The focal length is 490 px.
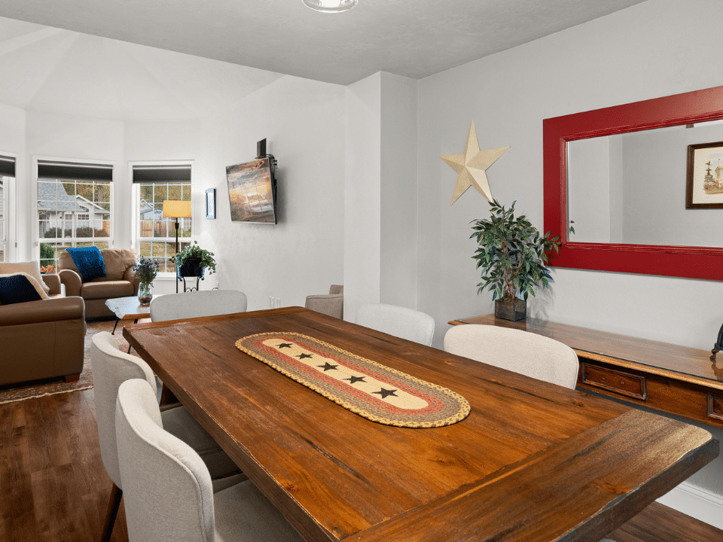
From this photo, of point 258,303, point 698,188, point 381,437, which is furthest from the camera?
point 258,303

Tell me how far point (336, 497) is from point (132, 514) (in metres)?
0.45

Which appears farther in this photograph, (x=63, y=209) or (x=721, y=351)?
(x=63, y=209)

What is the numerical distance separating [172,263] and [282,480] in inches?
291

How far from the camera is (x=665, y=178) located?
225 cm

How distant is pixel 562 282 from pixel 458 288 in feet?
2.40

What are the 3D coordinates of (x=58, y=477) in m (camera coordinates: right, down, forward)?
(-1.48, 1.01, 2.36)

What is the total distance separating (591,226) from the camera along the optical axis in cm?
257

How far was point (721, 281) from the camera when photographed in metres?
2.10

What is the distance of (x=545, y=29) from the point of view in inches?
103

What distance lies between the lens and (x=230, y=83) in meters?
5.81

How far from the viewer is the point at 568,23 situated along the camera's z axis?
255 cm

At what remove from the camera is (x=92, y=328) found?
5.65 m

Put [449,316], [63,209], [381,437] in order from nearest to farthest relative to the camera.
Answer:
1. [381,437]
2. [449,316]
3. [63,209]

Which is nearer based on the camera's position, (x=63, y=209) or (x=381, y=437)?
(x=381, y=437)

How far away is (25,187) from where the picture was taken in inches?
263

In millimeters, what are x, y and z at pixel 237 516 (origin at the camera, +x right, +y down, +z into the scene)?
(-308, 609, 1212)

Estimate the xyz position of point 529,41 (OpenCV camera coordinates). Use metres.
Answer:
(0.95, -1.31, 2.79)

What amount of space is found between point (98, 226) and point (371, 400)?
24.4ft

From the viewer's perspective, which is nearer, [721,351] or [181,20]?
[721,351]

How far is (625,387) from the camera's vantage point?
6.38ft

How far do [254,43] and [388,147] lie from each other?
110 cm

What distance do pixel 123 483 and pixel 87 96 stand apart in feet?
23.1
